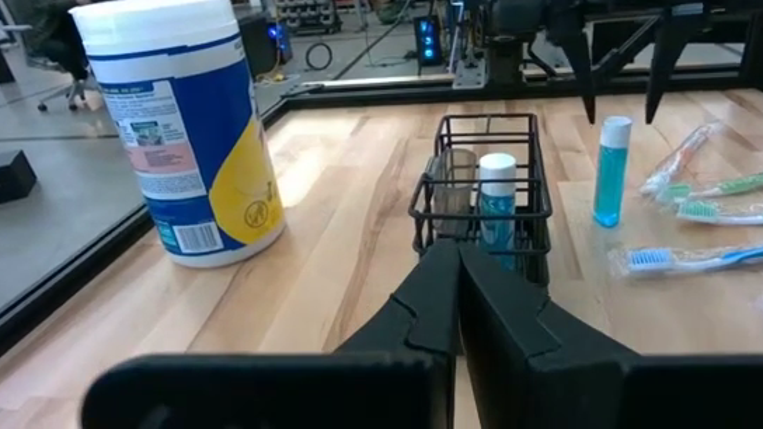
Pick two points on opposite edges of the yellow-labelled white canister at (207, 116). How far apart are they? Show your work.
Real size ≈ 10.6 cm
Edge pixels: (123, 146), (254, 100)
Apparent size = √((254 − 123)² + (146 − 100)²) = 139 px
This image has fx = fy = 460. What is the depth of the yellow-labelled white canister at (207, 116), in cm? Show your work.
Depth = focal length × real size / apparent size = 460 × 10.6 / 139 = 35.1 cm
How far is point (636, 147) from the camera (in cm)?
53.1
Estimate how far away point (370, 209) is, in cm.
46.7
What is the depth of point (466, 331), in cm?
9.3
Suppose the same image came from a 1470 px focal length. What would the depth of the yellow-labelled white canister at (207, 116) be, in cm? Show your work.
Depth = focal length × real size / apparent size = 1470 × 10.6 / 139 = 112.1 cm
